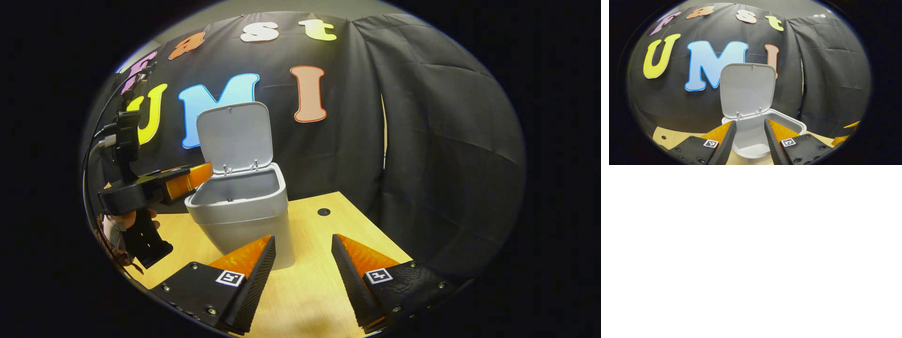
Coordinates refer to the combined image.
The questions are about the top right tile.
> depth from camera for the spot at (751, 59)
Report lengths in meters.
0.523 meters
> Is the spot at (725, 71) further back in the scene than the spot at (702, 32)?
no
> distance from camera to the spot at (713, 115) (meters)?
0.410 meters
